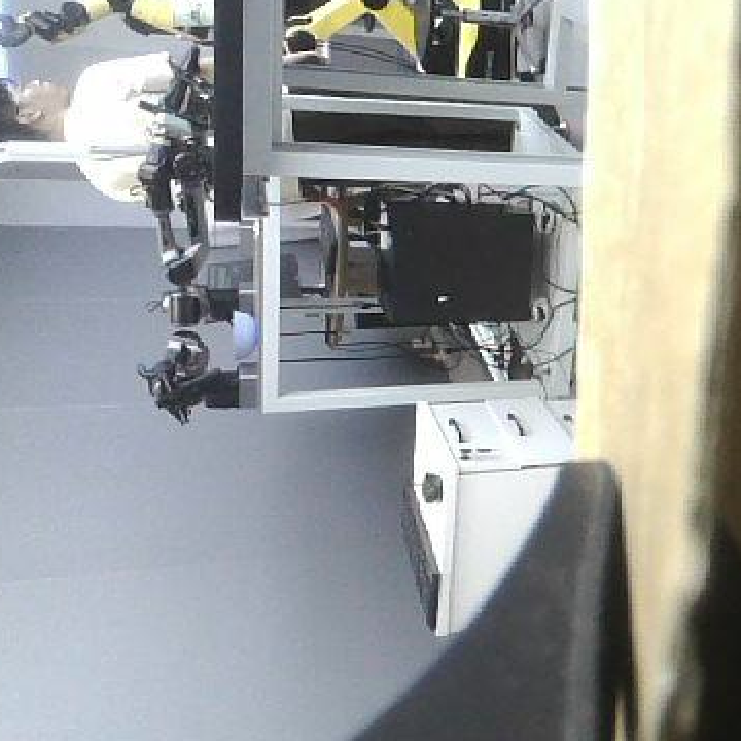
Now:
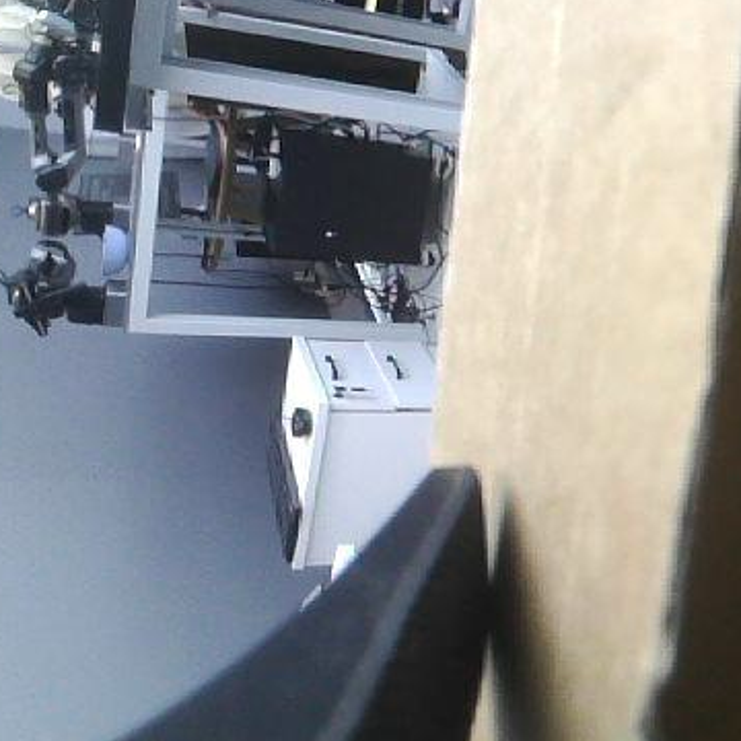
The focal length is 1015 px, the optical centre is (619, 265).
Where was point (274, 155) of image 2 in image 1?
[384, 227]
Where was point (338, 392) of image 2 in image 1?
[464, 454]
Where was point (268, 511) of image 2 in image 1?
[408, 580]
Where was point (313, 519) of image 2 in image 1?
[452, 585]
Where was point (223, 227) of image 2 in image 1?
[342, 302]
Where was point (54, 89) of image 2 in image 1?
[176, 186]
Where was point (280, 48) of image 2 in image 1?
[380, 124]
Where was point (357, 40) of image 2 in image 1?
[451, 107]
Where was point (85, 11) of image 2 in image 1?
[198, 109]
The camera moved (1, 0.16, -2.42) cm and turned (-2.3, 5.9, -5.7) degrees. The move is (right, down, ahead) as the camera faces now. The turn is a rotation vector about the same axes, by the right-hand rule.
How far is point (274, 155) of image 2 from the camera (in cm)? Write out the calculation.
Same point in image 1: (384, 227)
Lens distortion: small
Without the rotation = (384, 227) rotated by (2.3, -5.9, 5.7) degrees = (277, 155)
Disparity in x = 277 - 274 = 3 px, too small to triangulate
Estimated depth ~ 269.4 cm
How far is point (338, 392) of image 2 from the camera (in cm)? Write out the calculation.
Same point in image 1: (464, 454)
Lens distortion: small
Without the rotation = (464, 454) rotated by (2.3, -5.9, 5.7) degrees = (340, 394)
Disparity in x = 340 - 338 = 2 px, too small to triangulate
Estimated depth ~ 240.6 cm
